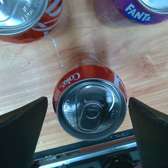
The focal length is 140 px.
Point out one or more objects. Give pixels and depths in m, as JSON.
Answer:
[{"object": "purple Fanta can", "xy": [147, 8], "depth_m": 0.087}, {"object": "Coke can", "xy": [91, 108], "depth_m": 0.104}]

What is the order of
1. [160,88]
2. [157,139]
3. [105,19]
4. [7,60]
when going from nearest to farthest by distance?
[157,139] → [105,19] → [7,60] → [160,88]

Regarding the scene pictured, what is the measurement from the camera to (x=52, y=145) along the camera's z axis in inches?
10.00

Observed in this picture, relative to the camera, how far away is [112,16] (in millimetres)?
125

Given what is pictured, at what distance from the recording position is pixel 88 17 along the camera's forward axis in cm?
18.8

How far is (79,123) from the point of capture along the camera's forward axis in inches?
4.26

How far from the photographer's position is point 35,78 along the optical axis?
0.695ft

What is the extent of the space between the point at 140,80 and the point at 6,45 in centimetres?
20.9

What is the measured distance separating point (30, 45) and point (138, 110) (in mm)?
166

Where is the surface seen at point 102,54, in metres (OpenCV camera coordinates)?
(0.028, -0.045, 0.205)

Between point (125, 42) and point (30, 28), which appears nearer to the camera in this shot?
point (30, 28)

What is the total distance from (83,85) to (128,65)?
137 millimetres

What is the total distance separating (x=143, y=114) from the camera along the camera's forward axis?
0.334ft

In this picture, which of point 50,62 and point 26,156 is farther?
point 50,62

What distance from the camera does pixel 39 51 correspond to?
0.199 meters

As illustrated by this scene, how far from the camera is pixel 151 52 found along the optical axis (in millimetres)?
207

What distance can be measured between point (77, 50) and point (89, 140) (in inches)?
5.16

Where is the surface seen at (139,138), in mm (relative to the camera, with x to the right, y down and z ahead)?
(47, 47, 113)
